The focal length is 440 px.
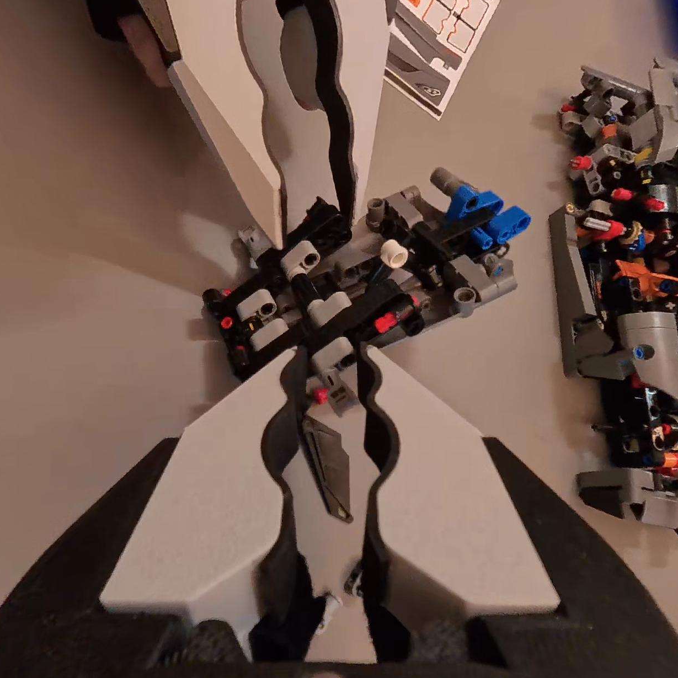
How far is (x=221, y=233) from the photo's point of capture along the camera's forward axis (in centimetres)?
20.2

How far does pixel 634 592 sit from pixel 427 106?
0.27 meters

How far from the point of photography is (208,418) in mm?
97

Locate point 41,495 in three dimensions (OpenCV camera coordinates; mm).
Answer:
(-103, 55, 146)

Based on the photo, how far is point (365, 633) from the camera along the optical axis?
16.7cm

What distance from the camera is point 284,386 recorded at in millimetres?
111

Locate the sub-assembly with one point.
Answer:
(364, 276)

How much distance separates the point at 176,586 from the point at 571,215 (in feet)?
0.93

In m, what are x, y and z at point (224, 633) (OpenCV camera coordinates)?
(-0.015, 0.039, 0.054)

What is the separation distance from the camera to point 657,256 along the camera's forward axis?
26.6 centimetres

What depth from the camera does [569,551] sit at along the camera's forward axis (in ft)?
0.22

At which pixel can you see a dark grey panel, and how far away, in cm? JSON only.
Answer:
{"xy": [327, 465], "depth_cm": 18.3}

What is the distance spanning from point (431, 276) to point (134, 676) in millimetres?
151

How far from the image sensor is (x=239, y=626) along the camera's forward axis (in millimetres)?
66

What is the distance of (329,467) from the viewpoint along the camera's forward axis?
0.600 ft
